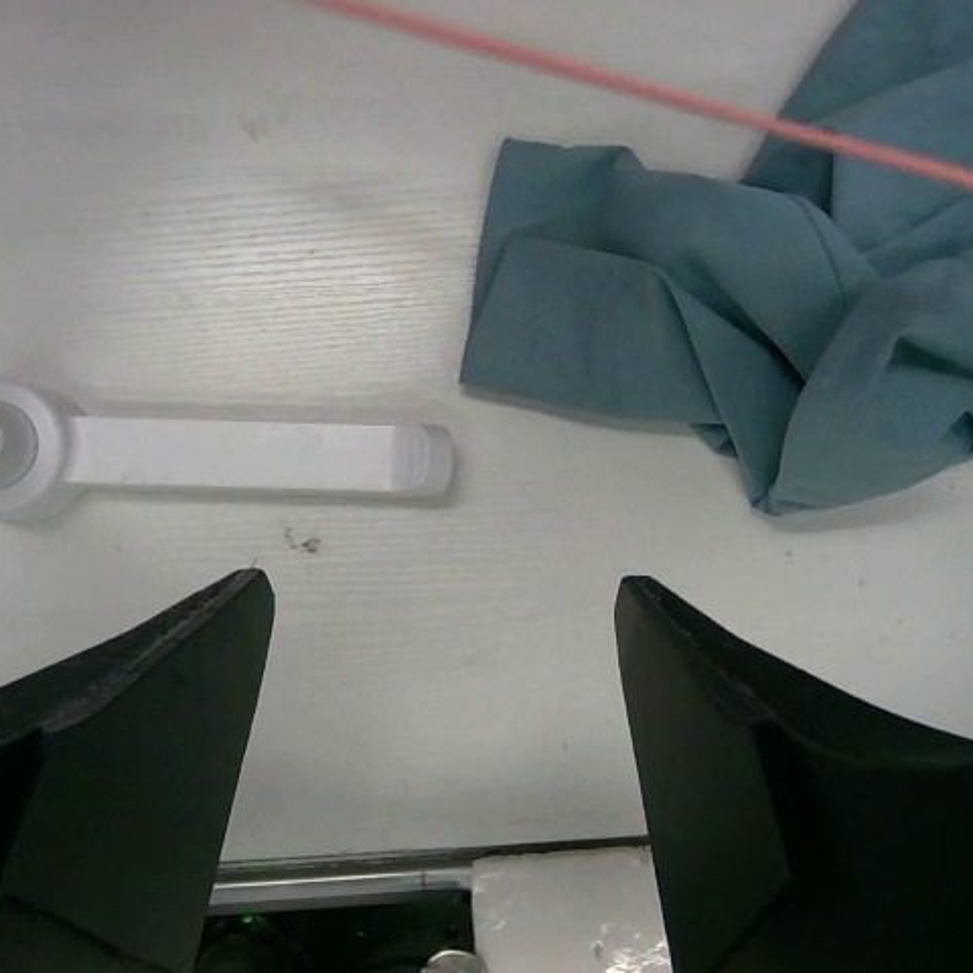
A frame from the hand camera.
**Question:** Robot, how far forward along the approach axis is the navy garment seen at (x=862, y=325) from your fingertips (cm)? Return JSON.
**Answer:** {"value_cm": 12.7}

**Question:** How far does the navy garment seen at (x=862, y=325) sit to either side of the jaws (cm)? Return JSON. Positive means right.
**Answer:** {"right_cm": 13.4}

